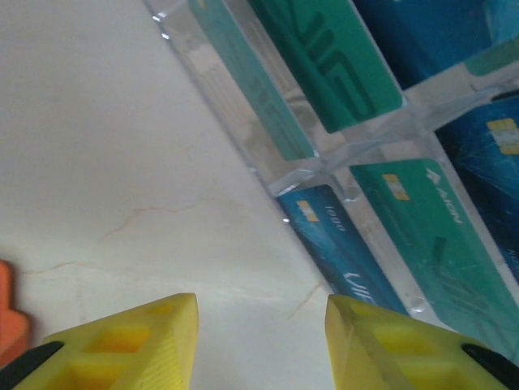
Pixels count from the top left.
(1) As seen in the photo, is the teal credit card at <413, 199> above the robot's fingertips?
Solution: yes
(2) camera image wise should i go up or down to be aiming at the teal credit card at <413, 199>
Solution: up
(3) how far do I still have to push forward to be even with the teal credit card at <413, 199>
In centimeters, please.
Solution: 3.5
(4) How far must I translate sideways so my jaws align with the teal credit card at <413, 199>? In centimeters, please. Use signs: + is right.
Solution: 5.5
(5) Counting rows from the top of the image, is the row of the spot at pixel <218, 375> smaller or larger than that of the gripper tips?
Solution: larger
